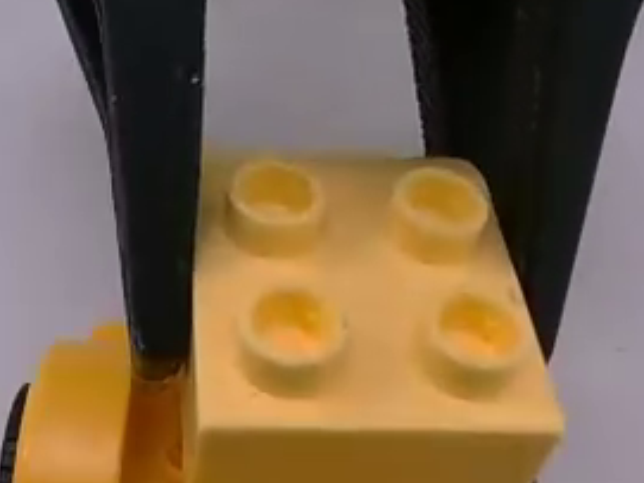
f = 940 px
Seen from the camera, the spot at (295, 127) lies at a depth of 197mm.
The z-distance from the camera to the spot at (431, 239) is 94mm.
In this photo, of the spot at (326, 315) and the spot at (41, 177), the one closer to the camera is the spot at (326, 315).
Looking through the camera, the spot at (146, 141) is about 87mm away.
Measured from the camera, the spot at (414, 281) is 93mm away.
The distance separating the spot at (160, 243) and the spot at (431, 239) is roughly 27mm.
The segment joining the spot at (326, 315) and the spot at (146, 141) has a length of 23mm.
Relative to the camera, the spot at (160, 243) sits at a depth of 89mm.
